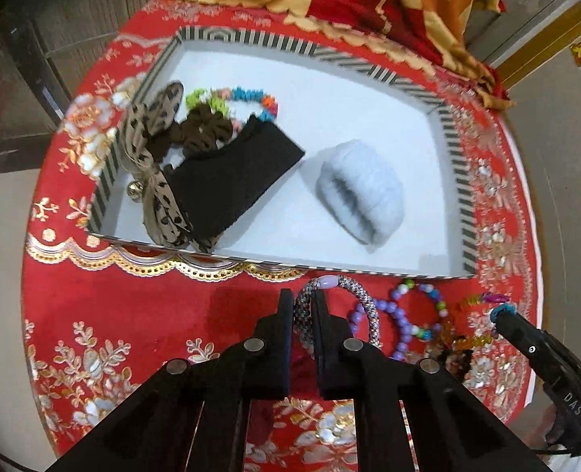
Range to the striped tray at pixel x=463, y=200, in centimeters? 21.8 centimeters, roughly.
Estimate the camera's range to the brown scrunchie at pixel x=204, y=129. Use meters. It's 0.174 meters away.
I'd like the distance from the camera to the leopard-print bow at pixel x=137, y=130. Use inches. Maybe 5.6 inches.
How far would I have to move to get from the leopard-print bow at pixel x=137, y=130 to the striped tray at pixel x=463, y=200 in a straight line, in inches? Around 12.0 inches, point to point.
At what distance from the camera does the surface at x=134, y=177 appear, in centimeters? It's 15.8 centimeters away.
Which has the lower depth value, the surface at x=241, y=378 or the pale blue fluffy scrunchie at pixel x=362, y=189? The surface at x=241, y=378.
